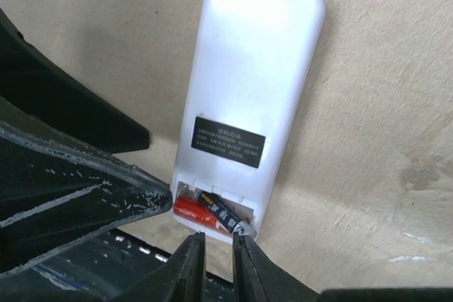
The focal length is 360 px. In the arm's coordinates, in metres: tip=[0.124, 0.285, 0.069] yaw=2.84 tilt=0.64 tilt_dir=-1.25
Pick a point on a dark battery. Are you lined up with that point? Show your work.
Dark battery: pixel (224, 214)
Where the gripper would land, going straight down: (252, 204)
Error right in the image ≈ -0.013 m
Error up in the image ≈ -0.007 m
Image right, in the arm's axes = (cos(yaw), sin(yaw)) = (cos(2.84), sin(2.84)) = (-0.955, 0.297)
Image up, in the arm's axes = (-sin(yaw), cos(yaw)) = (-0.297, -0.955)
Move = error right × image right + error up × image up = -0.013 × (-0.955, 0.297) + (-0.007) × (-0.297, -0.955) = (0.014, 0.003) m
Goal = tip + move = (0.124, 0.285) + (0.014, 0.003) = (0.138, 0.288) m
Length of the move = √(0.014² + 0.003²) = 0.014 m
Lined up (within 0.02 m)? 0.014 < 0.02, so yes
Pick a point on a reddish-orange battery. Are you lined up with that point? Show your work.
Reddish-orange battery: pixel (196, 212)
Where the gripper would land, going straight down: (252, 204)
Error right in the image ≈ -0.033 m
Error up in the image ≈ -0.011 m
Image right, in the arm's axes = (cos(yaw), sin(yaw)) = (cos(2.84), sin(2.84)) = (-0.955, 0.297)
Image up, in the arm's axes = (-sin(yaw), cos(yaw)) = (-0.297, -0.955)
Move = error right × image right + error up × image up = -0.033 × (-0.955, 0.297) + (-0.011) × (-0.297, -0.955) = (0.035, 0.001) m
Goal = tip + move = (0.124, 0.285) + (0.035, 0.001) = (0.159, 0.286) m
Length of the move = √(0.035² + 0.001²) = 0.035 m
Lined up (within 0.02 m)? 0.035 ≥ 0.02, so no
